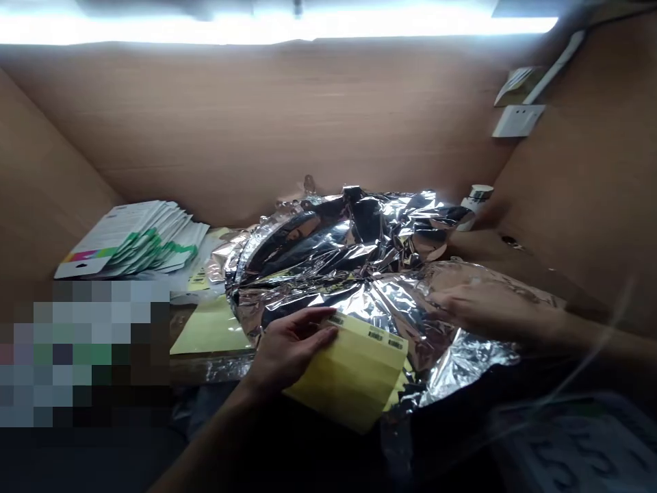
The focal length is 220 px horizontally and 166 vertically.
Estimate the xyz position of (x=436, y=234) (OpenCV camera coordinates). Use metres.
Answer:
(0.275, -0.041, 0.526)

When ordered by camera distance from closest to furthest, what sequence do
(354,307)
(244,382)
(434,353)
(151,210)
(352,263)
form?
(244,382)
(434,353)
(354,307)
(352,263)
(151,210)

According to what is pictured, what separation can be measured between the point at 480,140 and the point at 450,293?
1.926 feet

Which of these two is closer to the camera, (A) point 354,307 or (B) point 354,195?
(A) point 354,307

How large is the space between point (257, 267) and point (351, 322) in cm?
21.7

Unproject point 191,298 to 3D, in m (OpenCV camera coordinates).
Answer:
(-0.311, 0.157, 0.515)

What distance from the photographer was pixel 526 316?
23.1cm

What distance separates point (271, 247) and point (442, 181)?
1.855 ft

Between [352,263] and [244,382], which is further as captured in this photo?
[352,263]

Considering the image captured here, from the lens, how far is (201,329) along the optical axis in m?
0.438

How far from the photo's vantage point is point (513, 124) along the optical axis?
20.00 inches

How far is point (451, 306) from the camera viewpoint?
11.20 inches

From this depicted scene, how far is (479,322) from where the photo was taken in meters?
0.253

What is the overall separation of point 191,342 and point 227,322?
0.068 m

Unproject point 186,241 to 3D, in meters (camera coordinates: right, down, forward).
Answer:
(-0.427, -0.021, 0.683)

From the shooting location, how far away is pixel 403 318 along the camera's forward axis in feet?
1.398

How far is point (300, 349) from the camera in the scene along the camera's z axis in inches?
10.44

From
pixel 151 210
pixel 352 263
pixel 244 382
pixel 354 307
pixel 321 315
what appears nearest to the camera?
pixel 244 382

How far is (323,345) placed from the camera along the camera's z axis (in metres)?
0.293

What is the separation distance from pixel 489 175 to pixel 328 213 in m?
0.547

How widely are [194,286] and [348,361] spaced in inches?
17.61

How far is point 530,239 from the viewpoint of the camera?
55.3 cm
